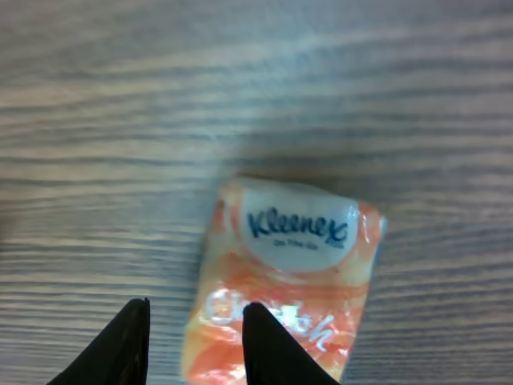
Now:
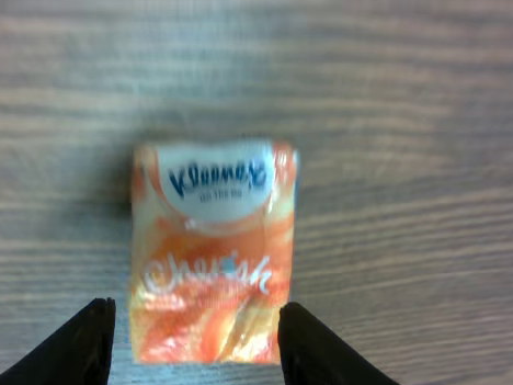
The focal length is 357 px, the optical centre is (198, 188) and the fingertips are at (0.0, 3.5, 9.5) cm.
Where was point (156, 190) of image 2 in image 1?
[233, 227]
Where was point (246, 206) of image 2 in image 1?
[320, 260]
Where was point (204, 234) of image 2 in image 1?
[272, 278]
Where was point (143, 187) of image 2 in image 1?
[221, 220]
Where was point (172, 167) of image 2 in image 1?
[252, 210]
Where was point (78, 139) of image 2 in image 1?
[163, 184]
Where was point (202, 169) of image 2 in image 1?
[281, 217]
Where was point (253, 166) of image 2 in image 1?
[335, 222]
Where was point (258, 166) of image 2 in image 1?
[340, 223]
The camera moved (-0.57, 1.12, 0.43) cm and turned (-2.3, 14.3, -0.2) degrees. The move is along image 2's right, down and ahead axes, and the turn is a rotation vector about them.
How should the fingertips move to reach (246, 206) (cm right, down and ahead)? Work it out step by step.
Match in image 1: (320, 260)
Lens distortion: small
Without the rotation = (320, 260) rotated by (2.3, -14.3, 0.2) degrees = (226, 242)
Shift in y = 242 - 206 = 36 px
Pixels from centre = 242 - 188 = 54 px
Depth = (focal length · move down - pixels from centre · move ahead) / shift = (357 · 1.12 - 54 · 0.43) / 36 = (399.84 - 23.22) / 36 = 376.62 / 36 = 10.5 cm
Right of the camera = (x - centre x) · depth / focal length = (246 - 198) · 10.5 / 357 = 1.4 cm
Down from the camera = (y - centre y) · depth / focal length = (206 - 188) · 10.5 / 357 = 0.5 cm
From the fingertips = (right, down, depth) - fingertips = (1.4, 0.5, 10.5) - (0.0, 3.5, 9.5) = (1.4, -3.0, 1.0) cm
If I closed now, would that point be between the fingertips? no
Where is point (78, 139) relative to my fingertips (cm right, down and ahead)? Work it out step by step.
Match in image 1: (163, 184)
Lens distortion: small
Without the rotation = (163, 184) rotated by (2.3, -14.3, 0.2) degrees = (69, 169)
Shift in y = 169 - 139 = 30 px
Pixels from centre = 169 - 188 = -19 px
Depth = (focal length · move down - pixels from centre · move ahead) / shift = (357 · 1.12 - (-19) · 0.43) / 30 = (399.84 - (-8.17)) / 30 = 408.01 / 30 = 13.6 cm
Right of the camera = (x - centre x) · depth / focal length = (78 - 198) · 13.6 / 357 = -4.6 cm
Down from the camera = (y - centre y) · depth / focal length = (139 - 188) · 13.6 / 357 = -1.9 cm
From the fingertips = (right, down, depth) - fingertips = (-4.6, -1.9, 13.6) - (0.0, 3.5, 9.5) = (-4.6, -5.4, 4.1) cm
If I closed now, would that point be between the fingertips? no
